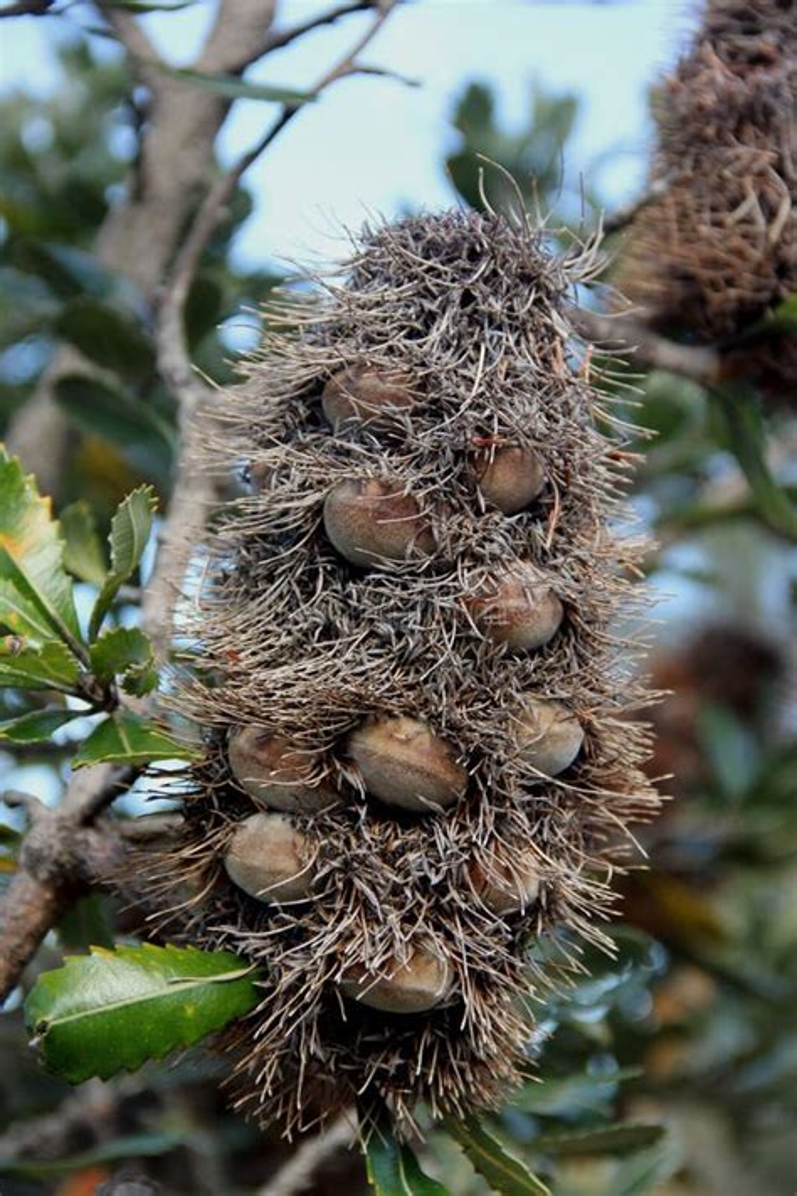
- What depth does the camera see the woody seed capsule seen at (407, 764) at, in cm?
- 32.4 centimeters
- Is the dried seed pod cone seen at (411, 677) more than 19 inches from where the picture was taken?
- no
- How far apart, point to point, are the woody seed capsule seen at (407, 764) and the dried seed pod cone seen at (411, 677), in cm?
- 1.3 centimeters
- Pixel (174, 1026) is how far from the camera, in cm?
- 31.8 centimeters
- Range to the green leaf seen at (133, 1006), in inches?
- 12.4 inches
